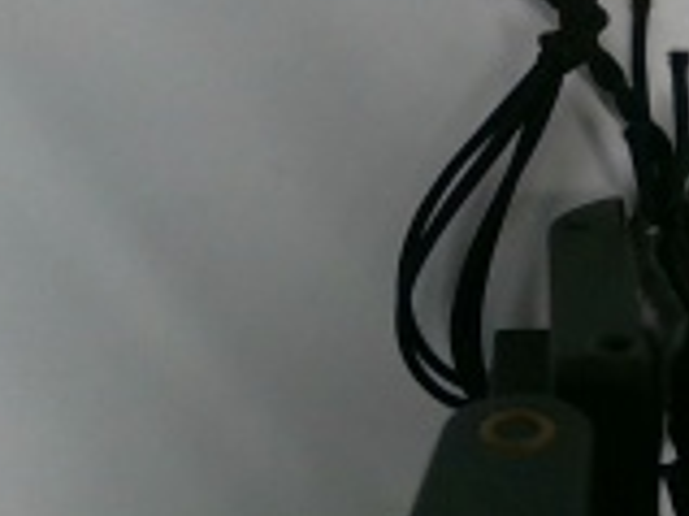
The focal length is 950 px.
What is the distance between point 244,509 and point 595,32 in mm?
74

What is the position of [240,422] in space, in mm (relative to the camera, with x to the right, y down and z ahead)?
(-12, 20, 125)

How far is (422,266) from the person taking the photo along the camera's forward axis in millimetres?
115

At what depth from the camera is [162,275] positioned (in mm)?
123

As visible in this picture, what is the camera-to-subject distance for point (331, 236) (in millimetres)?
117

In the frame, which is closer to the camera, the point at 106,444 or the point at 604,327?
the point at 604,327

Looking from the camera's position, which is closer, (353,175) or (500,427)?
(500,427)

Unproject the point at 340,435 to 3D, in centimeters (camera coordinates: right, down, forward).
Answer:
(0.0, 2.2, 12.2)

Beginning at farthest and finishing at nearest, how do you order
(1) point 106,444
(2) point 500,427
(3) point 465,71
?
(1) point 106,444 → (3) point 465,71 → (2) point 500,427

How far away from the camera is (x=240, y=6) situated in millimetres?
113

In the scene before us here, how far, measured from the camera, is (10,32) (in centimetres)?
12.0

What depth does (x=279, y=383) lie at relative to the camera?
122 millimetres

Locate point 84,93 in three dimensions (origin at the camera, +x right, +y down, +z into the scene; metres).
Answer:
(-0.029, -0.019, 0.120)

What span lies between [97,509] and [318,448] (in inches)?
1.18

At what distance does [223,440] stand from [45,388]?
0.075 feet

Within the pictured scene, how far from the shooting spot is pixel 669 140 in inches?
3.97

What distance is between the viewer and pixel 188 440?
0.416 ft

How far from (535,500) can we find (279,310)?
0.200ft

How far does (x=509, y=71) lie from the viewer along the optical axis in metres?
0.107

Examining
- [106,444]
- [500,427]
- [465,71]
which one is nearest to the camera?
[500,427]
